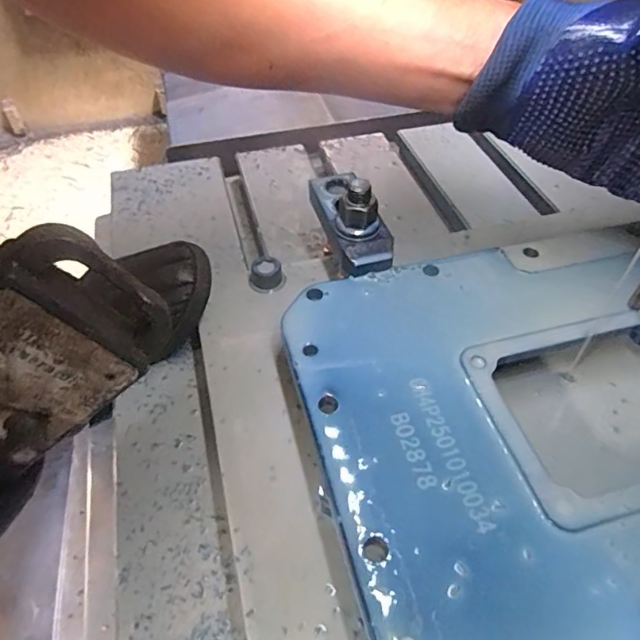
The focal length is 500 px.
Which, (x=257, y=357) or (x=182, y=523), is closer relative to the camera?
(x=182, y=523)

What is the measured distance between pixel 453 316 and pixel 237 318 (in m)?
0.156

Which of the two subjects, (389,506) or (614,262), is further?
(614,262)

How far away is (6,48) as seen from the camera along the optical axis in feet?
4.182

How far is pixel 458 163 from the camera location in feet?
1.871

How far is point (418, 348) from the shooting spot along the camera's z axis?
0.309 meters

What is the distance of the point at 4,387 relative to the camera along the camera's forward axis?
0.204 m

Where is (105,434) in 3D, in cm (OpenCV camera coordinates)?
(-19.3, 10.3, 44.9)

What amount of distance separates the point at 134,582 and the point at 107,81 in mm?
1460

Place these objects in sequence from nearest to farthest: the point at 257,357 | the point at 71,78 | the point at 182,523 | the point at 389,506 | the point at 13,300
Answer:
the point at 13,300 → the point at 389,506 → the point at 182,523 → the point at 257,357 → the point at 71,78

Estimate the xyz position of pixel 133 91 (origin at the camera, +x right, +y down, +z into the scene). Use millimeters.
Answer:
(-528, -648, 1420)

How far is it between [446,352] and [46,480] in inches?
24.08

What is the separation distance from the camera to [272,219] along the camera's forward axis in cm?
49.7

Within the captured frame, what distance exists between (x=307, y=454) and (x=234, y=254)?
0.227m

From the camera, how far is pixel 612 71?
22.8 cm

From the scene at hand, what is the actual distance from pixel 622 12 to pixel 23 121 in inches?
61.45

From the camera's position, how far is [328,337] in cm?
31.6

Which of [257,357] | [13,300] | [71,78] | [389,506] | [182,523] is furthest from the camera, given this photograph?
[71,78]

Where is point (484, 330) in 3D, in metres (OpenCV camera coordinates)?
(0.105, 0.007, 0.318)

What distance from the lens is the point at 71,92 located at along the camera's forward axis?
138.9 cm

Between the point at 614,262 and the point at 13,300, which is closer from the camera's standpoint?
the point at 13,300

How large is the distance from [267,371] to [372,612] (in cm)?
16.7

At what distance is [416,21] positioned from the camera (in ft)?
0.843
